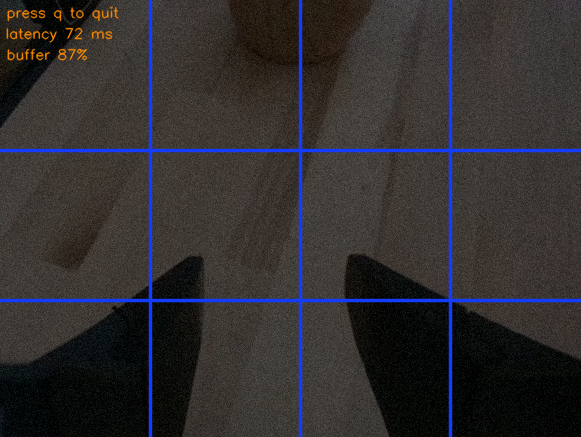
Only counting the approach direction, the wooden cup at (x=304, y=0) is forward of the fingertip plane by 0.17 meters.
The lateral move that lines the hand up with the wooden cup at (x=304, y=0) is 0.03 meters to the right.
